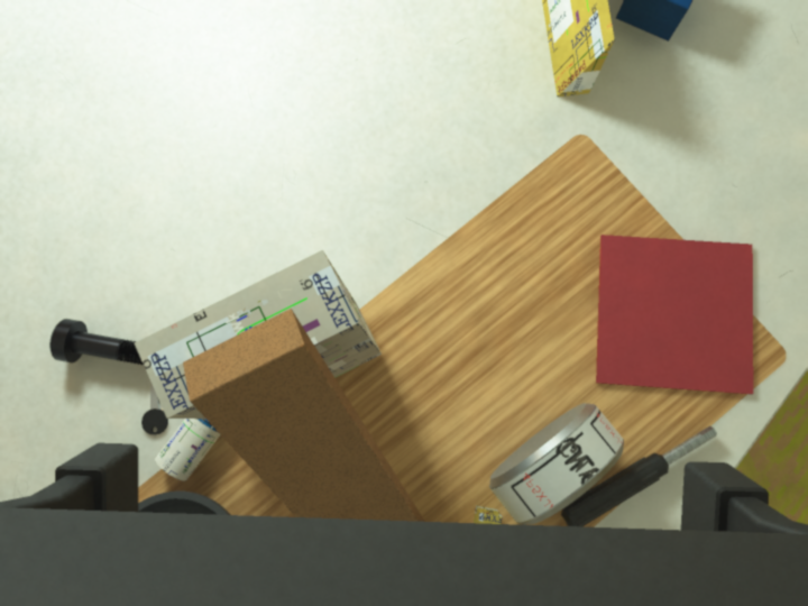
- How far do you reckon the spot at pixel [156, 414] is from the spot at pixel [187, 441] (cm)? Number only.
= 4.3
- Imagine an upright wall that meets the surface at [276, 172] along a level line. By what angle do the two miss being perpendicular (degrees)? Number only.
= 0
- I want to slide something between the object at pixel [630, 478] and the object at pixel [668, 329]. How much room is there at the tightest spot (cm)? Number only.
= 2.4
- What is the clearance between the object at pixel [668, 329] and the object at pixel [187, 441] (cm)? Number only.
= 25.6
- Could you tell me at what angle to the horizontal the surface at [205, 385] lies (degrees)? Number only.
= 35
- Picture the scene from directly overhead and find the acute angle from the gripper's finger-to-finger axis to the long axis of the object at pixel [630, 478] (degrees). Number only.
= 32
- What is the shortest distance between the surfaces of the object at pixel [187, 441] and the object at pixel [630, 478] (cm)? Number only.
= 23.4
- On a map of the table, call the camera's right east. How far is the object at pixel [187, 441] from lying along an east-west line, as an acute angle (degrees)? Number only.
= 54
